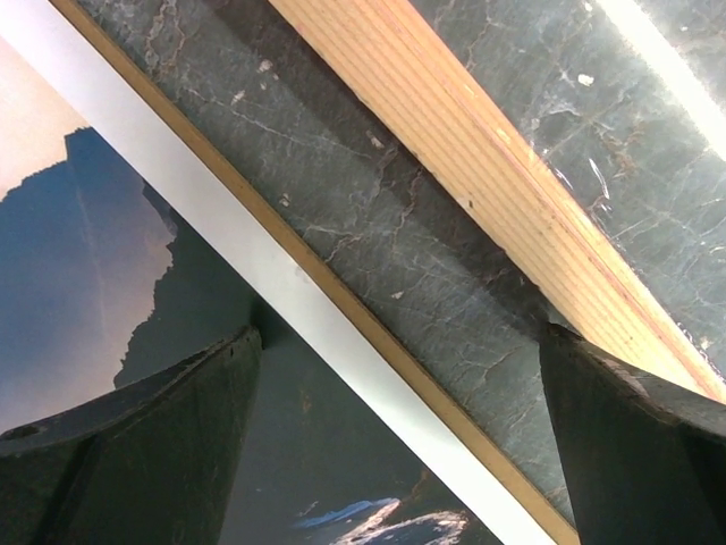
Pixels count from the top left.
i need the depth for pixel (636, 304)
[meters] Its depth is about 0.137 meters.
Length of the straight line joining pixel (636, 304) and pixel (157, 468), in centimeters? My estimate is 12.8 centimeters.
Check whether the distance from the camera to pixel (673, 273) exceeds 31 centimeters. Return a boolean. false
